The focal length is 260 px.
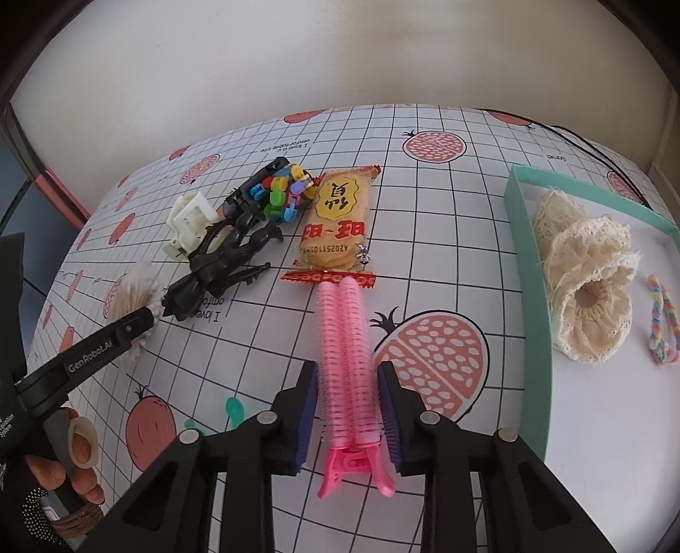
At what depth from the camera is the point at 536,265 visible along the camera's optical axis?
4.32 inches

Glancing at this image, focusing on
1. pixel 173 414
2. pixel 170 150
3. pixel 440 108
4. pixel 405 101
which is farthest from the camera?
pixel 170 150

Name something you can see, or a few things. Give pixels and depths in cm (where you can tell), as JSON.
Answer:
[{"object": "pink hair-roller clip", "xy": [344, 340], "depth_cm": 12.3}, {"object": "cream lace scrunchie", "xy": [591, 289]}, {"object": "rainbow braided band", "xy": [661, 323]}, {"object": "snack packet", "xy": [340, 225], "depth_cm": 15.2}, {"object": "swab pack", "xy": [132, 298], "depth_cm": 16.7}, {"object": "teal tray", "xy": [527, 272], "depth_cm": 12.5}]

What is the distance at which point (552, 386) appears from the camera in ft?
0.260

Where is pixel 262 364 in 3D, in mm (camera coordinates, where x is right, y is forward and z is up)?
(-50, 147, -38)

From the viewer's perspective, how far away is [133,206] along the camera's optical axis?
33.8 centimetres

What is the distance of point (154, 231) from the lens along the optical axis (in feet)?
0.852

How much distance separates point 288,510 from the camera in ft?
0.340

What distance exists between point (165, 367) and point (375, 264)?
17.3 cm

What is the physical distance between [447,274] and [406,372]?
0.065 metres

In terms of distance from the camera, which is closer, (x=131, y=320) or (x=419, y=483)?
(x=419, y=483)

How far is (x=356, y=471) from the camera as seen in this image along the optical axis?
9.8cm

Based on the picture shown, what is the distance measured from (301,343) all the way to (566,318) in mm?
145

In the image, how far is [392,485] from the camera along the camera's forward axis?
94 millimetres

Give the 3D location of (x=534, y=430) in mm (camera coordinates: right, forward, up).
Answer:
(86, 85, -59)

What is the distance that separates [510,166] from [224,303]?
27.5cm

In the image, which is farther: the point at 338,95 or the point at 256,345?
the point at 338,95

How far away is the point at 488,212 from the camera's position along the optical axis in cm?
16.6
